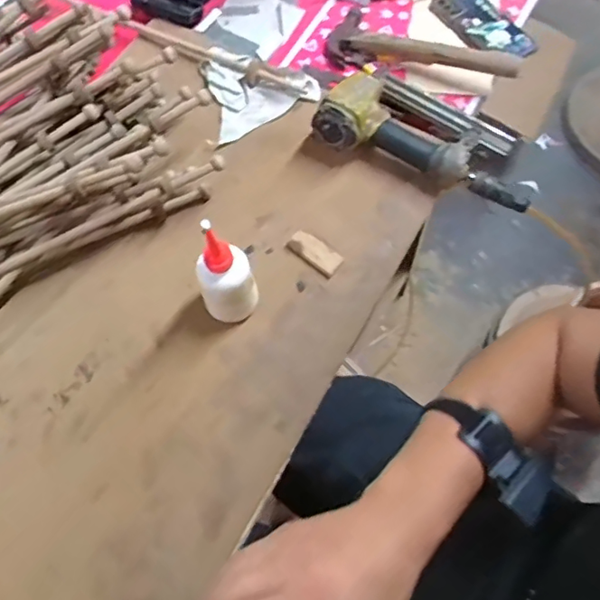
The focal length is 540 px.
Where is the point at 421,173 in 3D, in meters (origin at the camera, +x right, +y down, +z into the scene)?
(0.149, -0.154, 0.655)

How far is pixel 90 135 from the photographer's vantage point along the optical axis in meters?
0.636

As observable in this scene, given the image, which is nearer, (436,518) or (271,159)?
(436,518)

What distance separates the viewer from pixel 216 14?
2.576 feet

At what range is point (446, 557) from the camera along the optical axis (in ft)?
1.411

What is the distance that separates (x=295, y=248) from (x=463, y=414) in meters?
0.301

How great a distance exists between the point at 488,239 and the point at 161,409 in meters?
0.956

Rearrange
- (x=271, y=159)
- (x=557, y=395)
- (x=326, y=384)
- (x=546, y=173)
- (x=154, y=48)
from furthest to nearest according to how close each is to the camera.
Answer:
(x=546, y=173) > (x=154, y=48) > (x=271, y=159) > (x=326, y=384) > (x=557, y=395)

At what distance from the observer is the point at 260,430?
55.2 cm

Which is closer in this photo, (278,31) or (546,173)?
(278,31)

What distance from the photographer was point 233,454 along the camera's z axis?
1.810 feet

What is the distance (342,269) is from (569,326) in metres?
0.270

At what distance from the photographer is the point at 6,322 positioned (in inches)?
23.88

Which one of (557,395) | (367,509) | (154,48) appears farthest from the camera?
(154,48)

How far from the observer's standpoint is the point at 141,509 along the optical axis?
0.542 m

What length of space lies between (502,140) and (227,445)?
501 mm

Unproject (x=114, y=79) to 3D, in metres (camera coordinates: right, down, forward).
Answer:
(-0.217, -0.258, 0.625)

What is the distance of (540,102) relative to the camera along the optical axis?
1290mm

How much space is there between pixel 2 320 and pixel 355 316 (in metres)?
0.405

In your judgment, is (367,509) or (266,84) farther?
(266,84)

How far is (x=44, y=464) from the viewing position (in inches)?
22.09

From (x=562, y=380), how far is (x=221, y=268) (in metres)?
0.319

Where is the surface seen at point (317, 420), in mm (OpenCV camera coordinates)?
(20, 138, 611)
